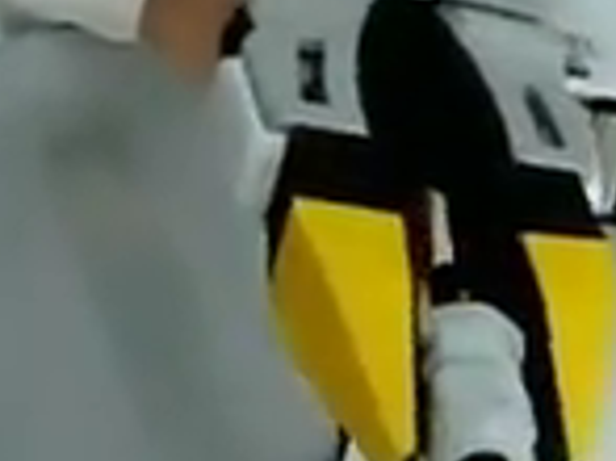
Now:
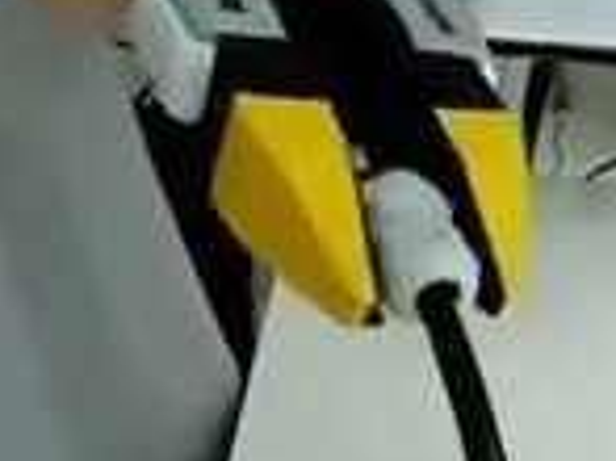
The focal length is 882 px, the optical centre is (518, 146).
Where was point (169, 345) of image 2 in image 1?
[269, 402]
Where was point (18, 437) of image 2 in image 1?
out of view
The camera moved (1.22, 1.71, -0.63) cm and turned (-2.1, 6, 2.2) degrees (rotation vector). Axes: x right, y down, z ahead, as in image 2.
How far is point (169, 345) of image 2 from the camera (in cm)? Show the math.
Match in image 1: (269, 402)
Lens distortion: too large to triangulate
Depth ≈ 38.6 cm
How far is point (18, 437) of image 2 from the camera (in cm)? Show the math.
Match in image 1: out of view, so can't triangulate
Depth ≈ 27.4 cm
